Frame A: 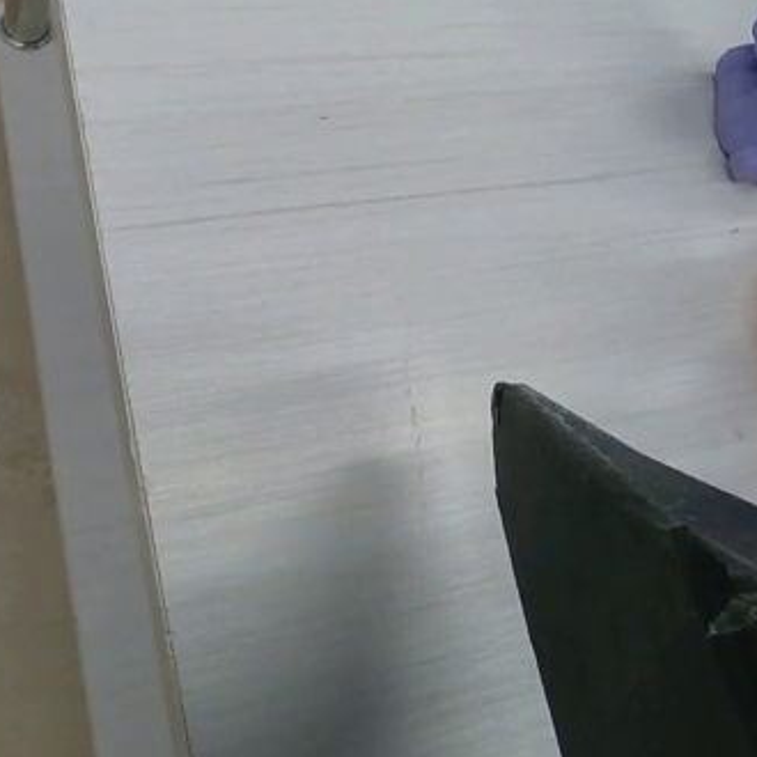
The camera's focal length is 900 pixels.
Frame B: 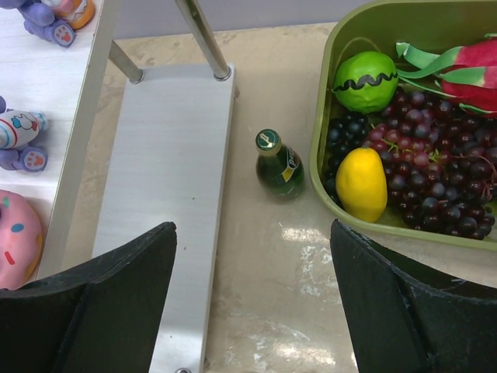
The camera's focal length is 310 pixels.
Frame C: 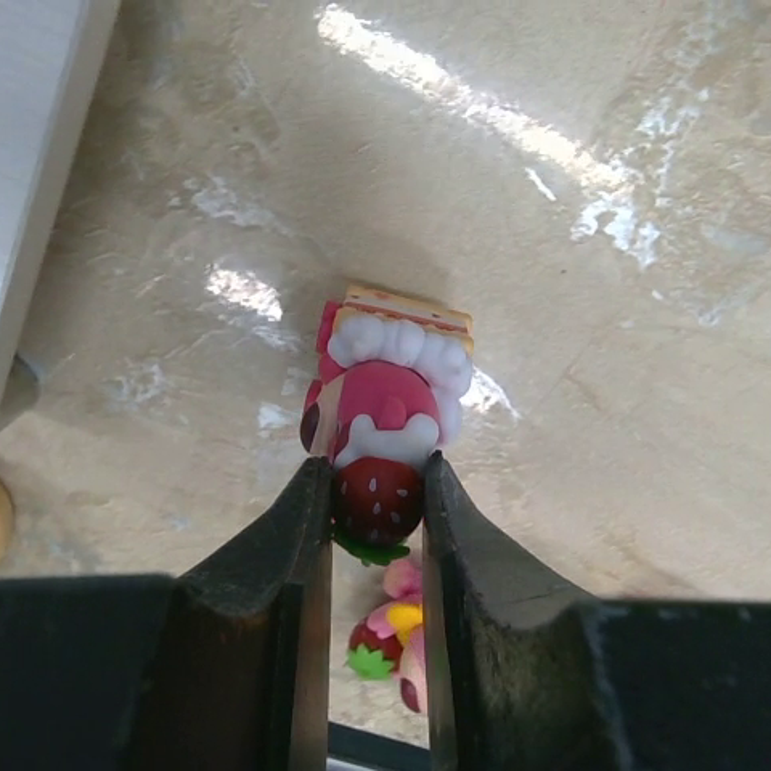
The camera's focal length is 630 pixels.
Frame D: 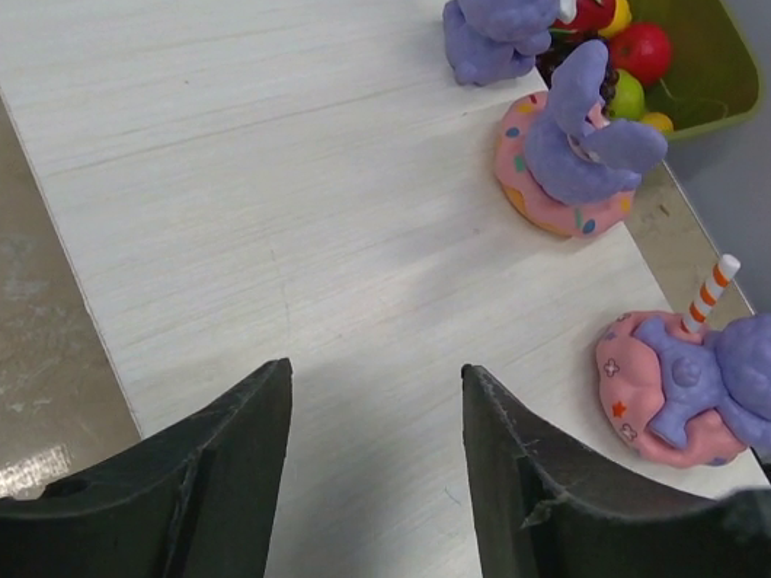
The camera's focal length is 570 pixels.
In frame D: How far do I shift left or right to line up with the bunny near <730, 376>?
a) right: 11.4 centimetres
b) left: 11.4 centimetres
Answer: a)
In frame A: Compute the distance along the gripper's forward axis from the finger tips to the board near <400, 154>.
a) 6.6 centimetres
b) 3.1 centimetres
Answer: a)
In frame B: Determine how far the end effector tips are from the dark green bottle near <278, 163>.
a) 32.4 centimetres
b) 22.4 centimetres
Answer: b)
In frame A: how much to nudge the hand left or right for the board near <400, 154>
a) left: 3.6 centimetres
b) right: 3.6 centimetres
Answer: b)
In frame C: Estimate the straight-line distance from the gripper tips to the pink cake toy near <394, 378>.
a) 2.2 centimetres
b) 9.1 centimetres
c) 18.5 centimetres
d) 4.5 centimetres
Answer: a)
